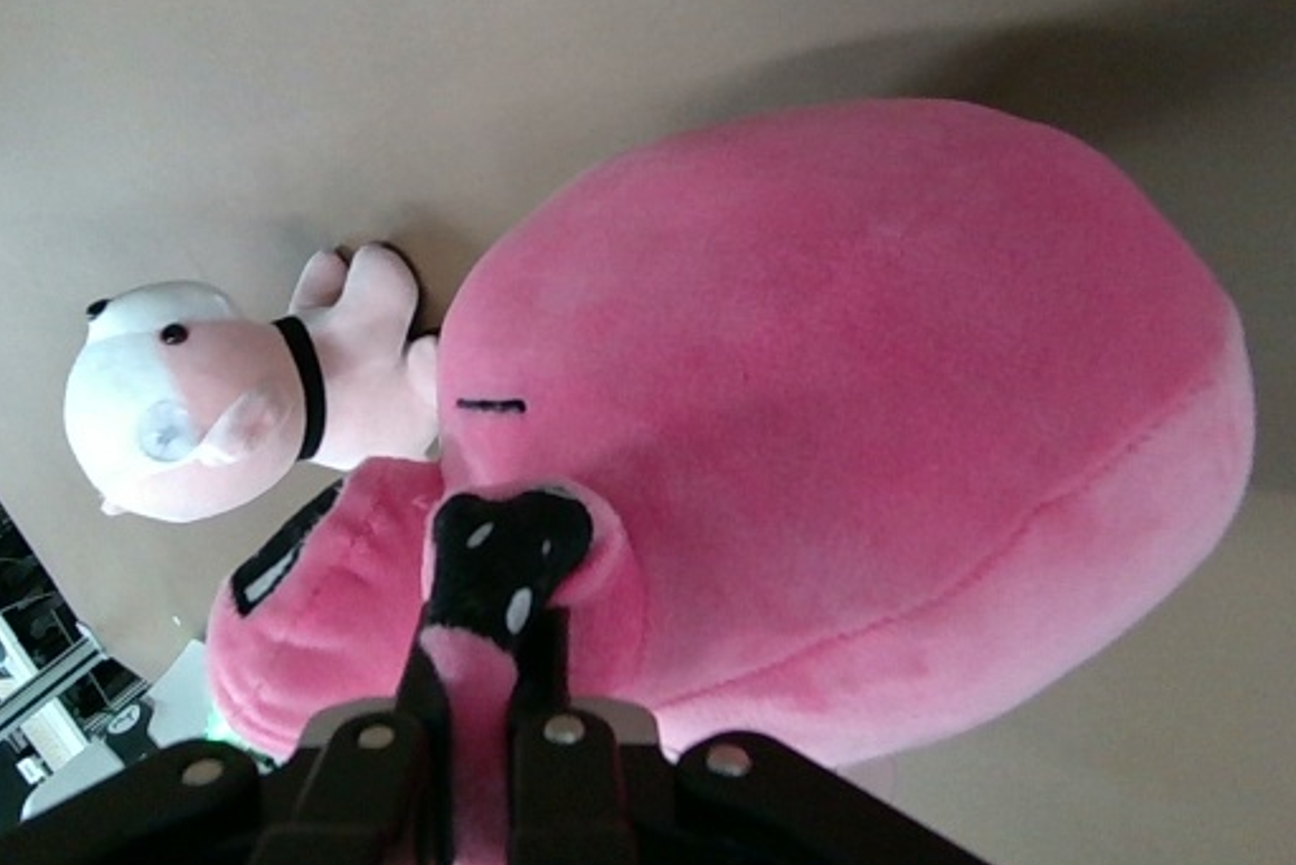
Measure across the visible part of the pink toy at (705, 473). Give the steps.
Physical size: about 19.9 cm
Endpoints: (209, 648), (1221, 292)
Size in pixels = sqrt((1221 - 209)^2 + (648 - 292)^2) = 1073 px
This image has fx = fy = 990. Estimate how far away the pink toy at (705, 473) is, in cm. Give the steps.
Depth = focal length * physical size / size in pixels = 990 * 19.9 / 1073 = 18.4 cm
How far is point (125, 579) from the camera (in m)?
1.312
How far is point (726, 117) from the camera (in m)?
0.346
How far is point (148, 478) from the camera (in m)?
0.427
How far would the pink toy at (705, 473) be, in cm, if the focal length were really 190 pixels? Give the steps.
Depth = focal length * physical size / size in pixels = 190 * 19.9 / 1073 = 3.5 cm
